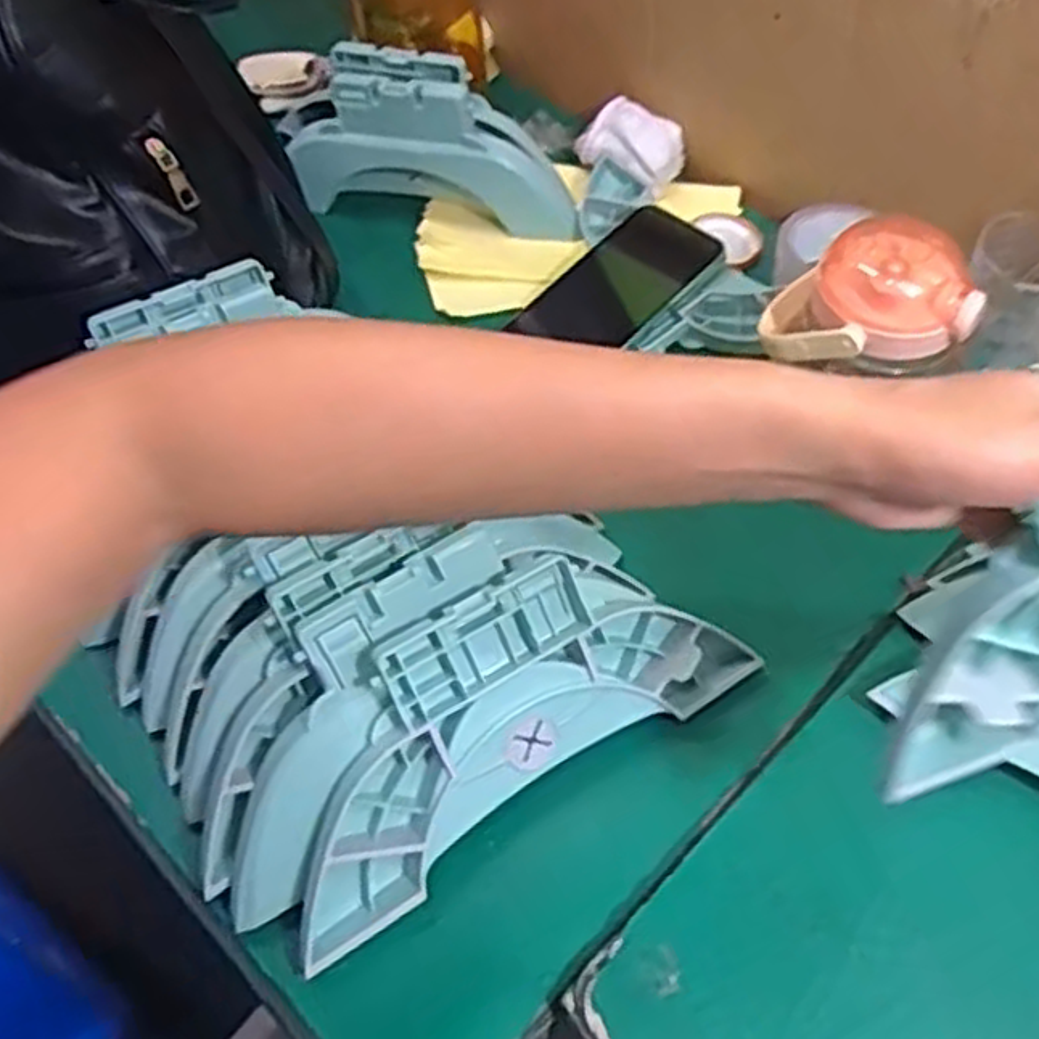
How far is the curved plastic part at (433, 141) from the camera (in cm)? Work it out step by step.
Edge pixels: (289, 161), (574, 195)
True size ~ 21.8 cm
Size in the image = sqrt((574 - 289)**2 + (195 - 161)**2) = 287 px
Focal length ~ 1040 px
Distance = focal length * true size / size in the image = 1040 * 21.8 / 287 = 79.0 cm
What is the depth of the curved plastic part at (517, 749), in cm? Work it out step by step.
Edge pixels: (298, 958), (747, 648)
True size ~ 26.6 cm
Size in the image = sqrt((747 - 298)**2 + (958 - 648)**2) = 546 px
Distance = focal length * true size / size in the image = 1040 * 26.6 / 546 = 50.7 cm
